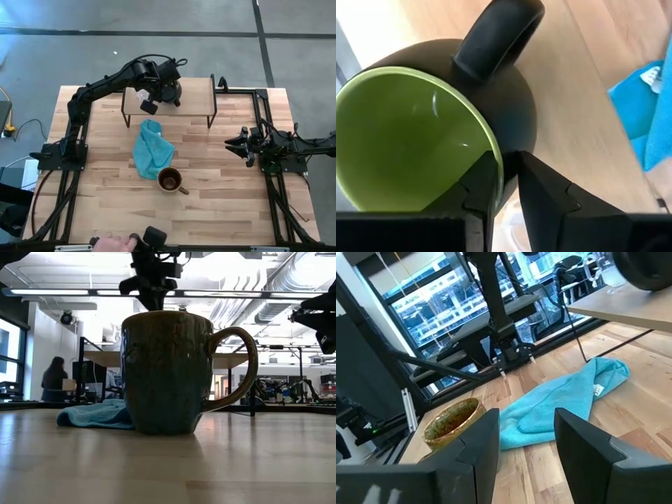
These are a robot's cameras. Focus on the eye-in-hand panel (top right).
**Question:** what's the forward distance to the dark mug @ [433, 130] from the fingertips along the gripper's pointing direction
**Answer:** 41mm.

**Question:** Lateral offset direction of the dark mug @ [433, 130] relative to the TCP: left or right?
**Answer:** Left.

